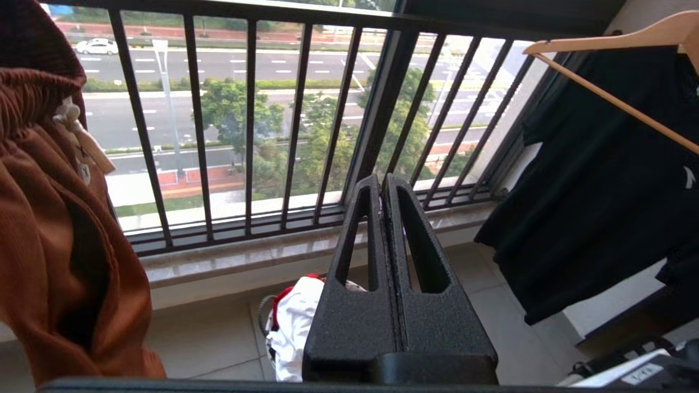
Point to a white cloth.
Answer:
(292, 322)

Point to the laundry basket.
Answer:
(263, 319)

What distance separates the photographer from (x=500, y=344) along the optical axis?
59.98 inches
